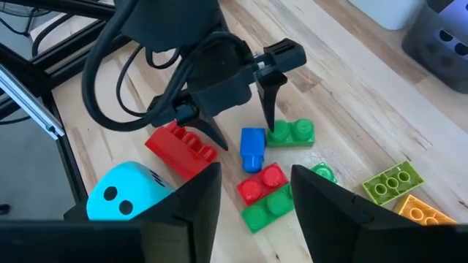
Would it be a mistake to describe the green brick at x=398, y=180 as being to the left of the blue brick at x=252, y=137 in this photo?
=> Yes.
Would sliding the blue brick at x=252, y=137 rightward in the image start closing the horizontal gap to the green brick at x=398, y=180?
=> Yes.
